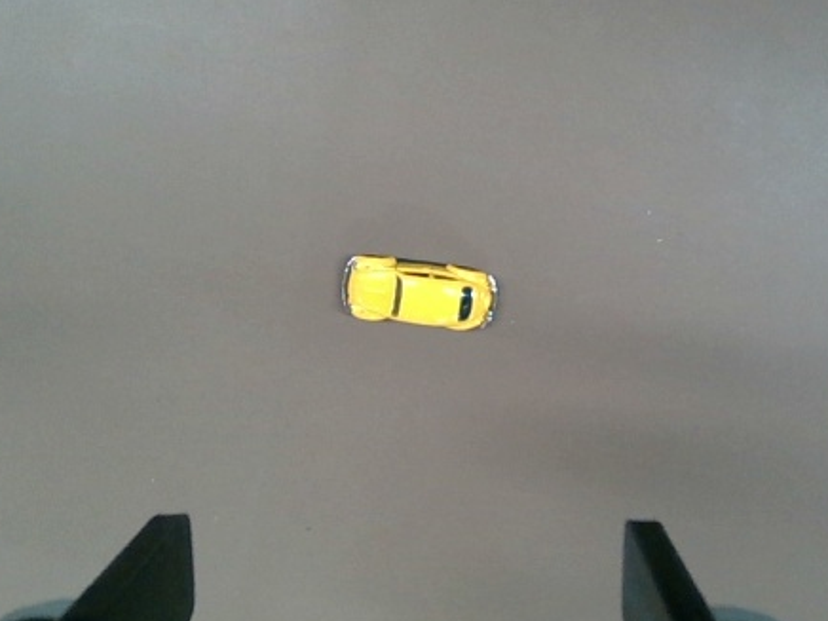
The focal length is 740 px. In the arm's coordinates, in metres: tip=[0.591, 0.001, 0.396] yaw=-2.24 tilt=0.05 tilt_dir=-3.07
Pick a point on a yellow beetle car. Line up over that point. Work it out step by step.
Yellow beetle car: pixel (416, 293)
Where the gripper would land: (424, 272)
Offset right in the image ≈ -0.005 m
Offset up in the image ≈ -0.014 m
Image right, in the arm's axes = (cos(yaw), sin(yaw)) = (cos(-2.24), sin(-2.24)) = (-0.620, -0.784)
Image up, in the arm's axes = (-sin(yaw), cos(yaw)) = (0.784, -0.620)
Move = offset right × image right + offset up × image up = -0.005 × (-0.620, -0.784) + (-0.014) × (0.784, -0.620) = (-0.008, 0.013) m
Goal = tip + move = (0.591, 0.001) + (-0.008, 0.013) = (0.583, 0.014) m
Distance to move = √((-0.008)² + 0.013²) = 0.015 m
Lined up already (within 0.02 m)? 0.015 < 0.02, so yes
